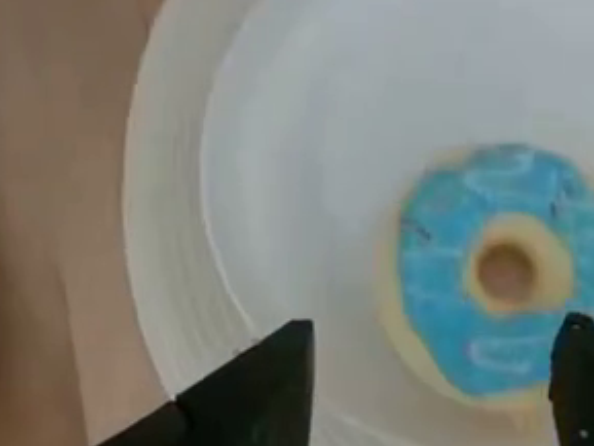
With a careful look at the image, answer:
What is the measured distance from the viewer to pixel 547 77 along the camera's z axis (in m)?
0.234

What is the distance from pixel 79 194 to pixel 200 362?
0.263 ft

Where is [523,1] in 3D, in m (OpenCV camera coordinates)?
(0.085, -0.083, 0.242)

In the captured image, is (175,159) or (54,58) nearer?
(175,159)

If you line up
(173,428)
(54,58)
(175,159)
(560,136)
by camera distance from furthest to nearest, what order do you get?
(54,58) → (175,159) → (560,136) → (173,428)

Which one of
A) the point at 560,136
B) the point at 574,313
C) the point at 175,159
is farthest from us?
the point at 175,159

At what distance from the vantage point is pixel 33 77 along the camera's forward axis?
0.901 ft

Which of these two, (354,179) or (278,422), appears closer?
(278,422)

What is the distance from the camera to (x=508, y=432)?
20.4cm

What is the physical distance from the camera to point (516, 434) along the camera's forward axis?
0.667 ft

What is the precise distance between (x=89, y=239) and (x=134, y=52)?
76 mm

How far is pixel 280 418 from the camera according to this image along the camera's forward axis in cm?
7.8

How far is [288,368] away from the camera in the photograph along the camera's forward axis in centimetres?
8.2

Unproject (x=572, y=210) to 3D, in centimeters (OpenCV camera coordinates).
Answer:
(8.1, -0.4, 18.8)

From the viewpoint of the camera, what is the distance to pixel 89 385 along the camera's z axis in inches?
9.40

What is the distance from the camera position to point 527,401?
18.4 cm

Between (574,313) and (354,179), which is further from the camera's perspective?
(354,179)

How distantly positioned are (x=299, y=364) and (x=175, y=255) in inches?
6.34

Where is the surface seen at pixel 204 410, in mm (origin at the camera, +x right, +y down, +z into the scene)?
(-10, 20, 71)

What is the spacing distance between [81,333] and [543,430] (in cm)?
16.1

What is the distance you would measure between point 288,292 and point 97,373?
7.3 cm

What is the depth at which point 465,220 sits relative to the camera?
7.62 inches

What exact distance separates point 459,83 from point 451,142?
24 mm
